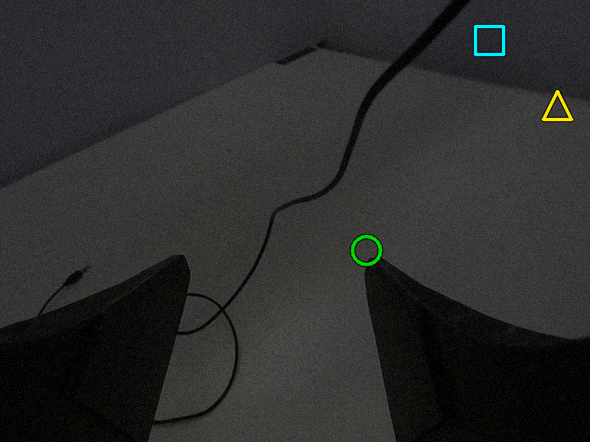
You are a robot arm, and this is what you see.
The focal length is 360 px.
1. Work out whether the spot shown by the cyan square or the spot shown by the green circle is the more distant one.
the spot shown by the cyan square
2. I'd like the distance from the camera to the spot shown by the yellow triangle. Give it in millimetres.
Around 516 mm.
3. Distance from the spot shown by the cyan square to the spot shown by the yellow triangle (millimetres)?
That's roughly 176 mm.
